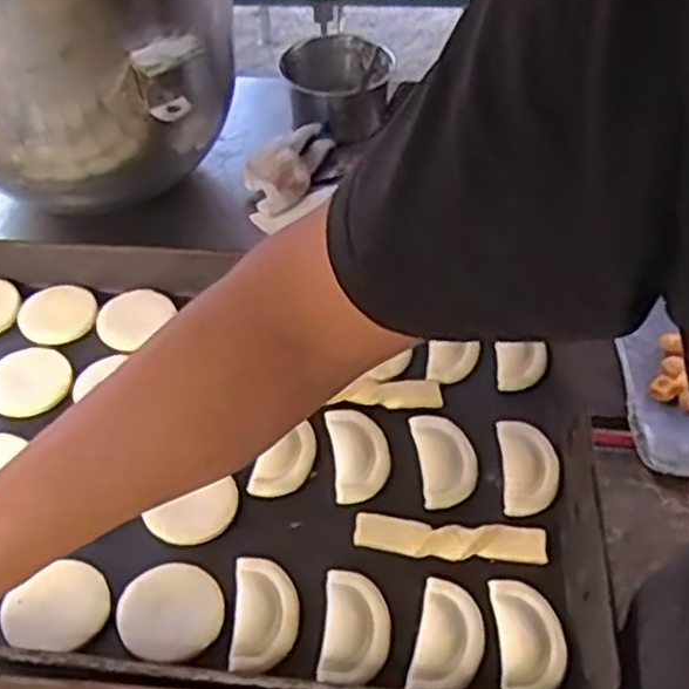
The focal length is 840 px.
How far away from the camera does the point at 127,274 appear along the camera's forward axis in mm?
774

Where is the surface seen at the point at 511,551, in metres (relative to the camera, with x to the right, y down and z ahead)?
(0.119, 0.149, 0.605)

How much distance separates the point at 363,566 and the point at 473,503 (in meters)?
0.10

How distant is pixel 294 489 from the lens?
2.112 feet

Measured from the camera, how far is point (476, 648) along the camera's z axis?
550mm

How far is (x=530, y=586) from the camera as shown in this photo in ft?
1.92

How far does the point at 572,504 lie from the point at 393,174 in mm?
370

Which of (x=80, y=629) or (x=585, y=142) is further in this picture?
(x=80, y=629)

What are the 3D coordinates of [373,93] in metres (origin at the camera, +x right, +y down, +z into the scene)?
(0.031, -0.282, 0.958)

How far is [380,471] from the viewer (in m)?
0.65

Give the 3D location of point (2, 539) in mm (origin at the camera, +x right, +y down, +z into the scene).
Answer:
(-163, 93, 388)

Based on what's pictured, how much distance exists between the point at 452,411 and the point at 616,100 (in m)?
0.46

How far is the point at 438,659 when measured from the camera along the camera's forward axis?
54.5cm

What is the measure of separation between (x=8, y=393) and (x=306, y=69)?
0.52 meters

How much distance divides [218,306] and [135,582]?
26.8 cm

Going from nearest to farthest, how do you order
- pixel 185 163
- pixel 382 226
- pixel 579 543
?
pixel 382 226
pixel 579 543
pixel 185 163

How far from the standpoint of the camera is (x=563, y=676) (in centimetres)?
53.9

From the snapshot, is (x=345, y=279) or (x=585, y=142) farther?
(x=345, y=279)

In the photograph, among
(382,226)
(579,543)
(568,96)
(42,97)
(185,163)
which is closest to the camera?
(568,96)

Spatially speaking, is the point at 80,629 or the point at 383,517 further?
the point at 383,517

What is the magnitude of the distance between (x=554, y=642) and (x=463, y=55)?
40.3cm

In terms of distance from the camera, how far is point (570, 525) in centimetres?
61.2

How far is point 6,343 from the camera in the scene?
72.7 cm
